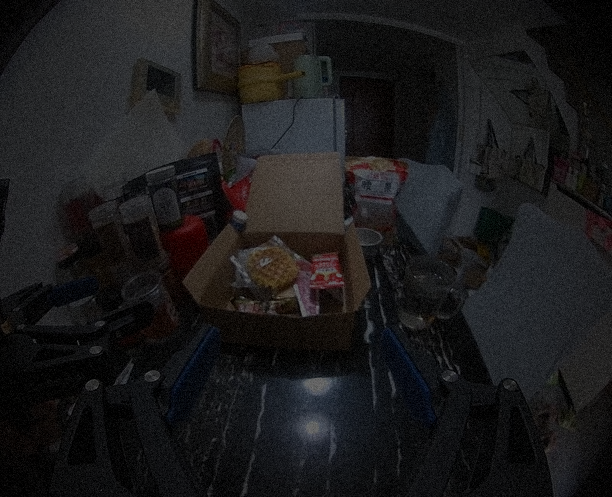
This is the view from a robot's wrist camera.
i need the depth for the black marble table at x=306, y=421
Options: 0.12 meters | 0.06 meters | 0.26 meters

0.26 meters

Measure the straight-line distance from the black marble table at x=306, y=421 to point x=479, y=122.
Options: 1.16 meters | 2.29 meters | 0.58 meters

2.29 meters

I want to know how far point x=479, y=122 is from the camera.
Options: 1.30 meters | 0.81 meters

1.30 meters

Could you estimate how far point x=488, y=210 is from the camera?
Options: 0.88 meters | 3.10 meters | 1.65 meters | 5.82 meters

1.65 meters

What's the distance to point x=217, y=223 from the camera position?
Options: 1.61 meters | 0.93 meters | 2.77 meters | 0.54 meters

0.54 meters

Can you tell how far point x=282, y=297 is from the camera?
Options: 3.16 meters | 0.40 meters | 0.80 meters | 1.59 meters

0.40 meters

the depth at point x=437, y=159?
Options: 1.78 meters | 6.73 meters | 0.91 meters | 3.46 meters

1.78 meters

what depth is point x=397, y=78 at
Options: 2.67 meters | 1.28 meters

2.67 meters

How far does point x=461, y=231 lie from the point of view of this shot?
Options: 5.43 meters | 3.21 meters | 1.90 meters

1.90 meters

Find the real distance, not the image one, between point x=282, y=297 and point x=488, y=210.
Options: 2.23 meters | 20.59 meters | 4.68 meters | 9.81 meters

2.23 meters

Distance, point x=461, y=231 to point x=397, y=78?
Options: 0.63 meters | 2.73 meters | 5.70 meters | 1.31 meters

2.73 meters

